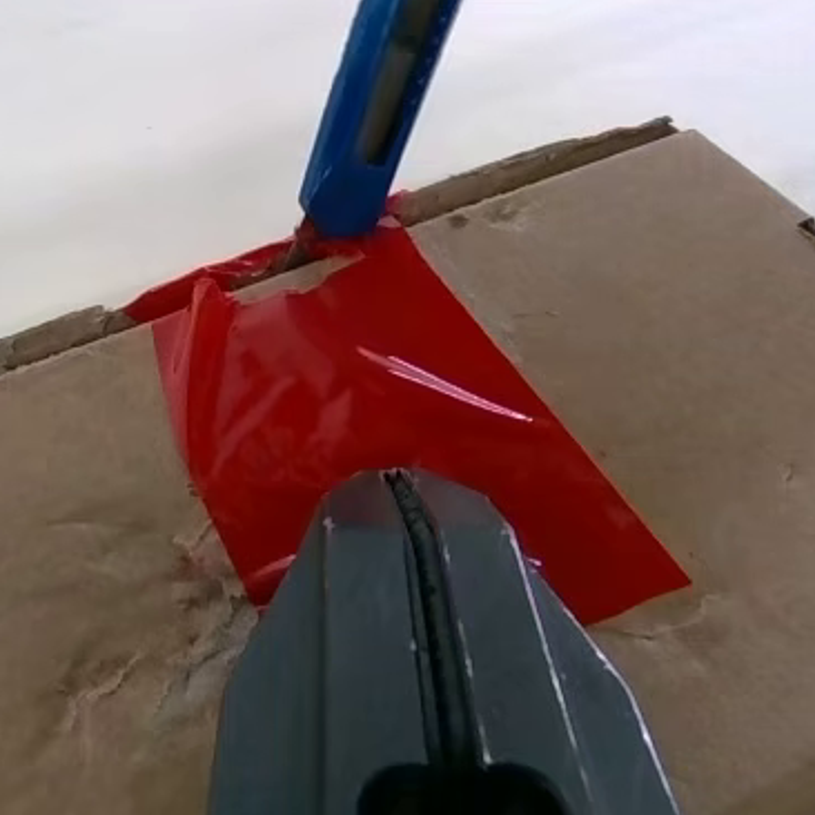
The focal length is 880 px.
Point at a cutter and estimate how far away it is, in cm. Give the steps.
Position in the image: (388, 67)
Endpoints: (344, 48), (429, 82)
Size in the image = sqrt((429 - 344)**2 + (82 - 48)**2) = 92 px
Physical size ~ 1.3 cm
Distance from the camera = focal length * physical size / size in the image = 880 * 1.3 / 92 = 12.4 cm
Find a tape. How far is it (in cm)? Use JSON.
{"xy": [377, 388], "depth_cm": 11.6}
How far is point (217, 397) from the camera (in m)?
0.118
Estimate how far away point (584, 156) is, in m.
0.149
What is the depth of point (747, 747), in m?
0.089
